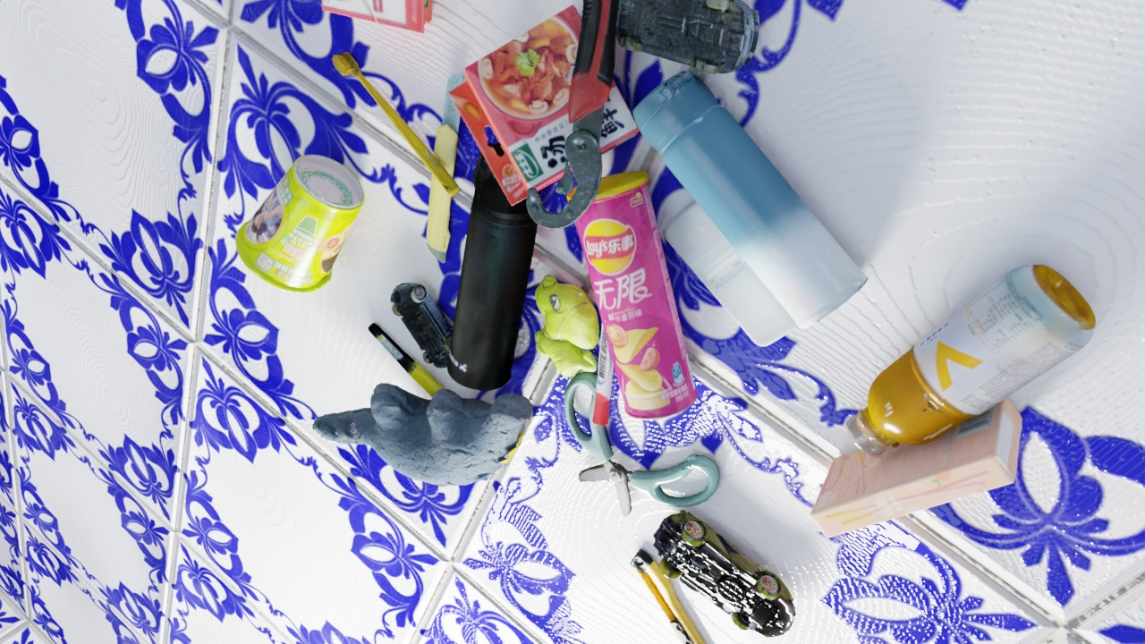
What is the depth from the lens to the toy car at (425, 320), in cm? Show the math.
Edges: (396, 286), (447, 365)
Actual span across the view ≈ 10.4 cm
Apparent span = √((447 − 396)² + (365 − 286)²) = 94 px
Focal length ≈ 820 px
Distance = focal length × actual span / apparent span = 820 × 10.4 / 94 = 90.7 cm
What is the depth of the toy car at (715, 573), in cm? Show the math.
Edges: (657, 529), (790, 627)
Actual span across the view ≈ 16.5 cm
Apparent span = √((790 − 657)² + (627 − 529)²) = 165 px
Distance = focal length × actual span / apparent span = 820 × 16.5 / 165 = 82.0 cm
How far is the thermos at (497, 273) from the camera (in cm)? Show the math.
Edges: (491, 172), (460, 385)
Actual span across the view ≈ 21.3 cm
Apparent span = √((491 − 460)² + (385 − 172)²) = 215 px
Distance = focal length × actual span / apparent span = 820 × 21.3 / 215 = 81.2 cm
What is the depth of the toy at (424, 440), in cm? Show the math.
Edges: (313, 425), (519, 442)
Actual span across the view ≈ 22.9 cm
Apparent span = √((519 − 313)² + (442 − 425)²) = 207 px
Distance = focal length × actual span / apparent span = 820 × 22.9 / 207 = 90.7 cm
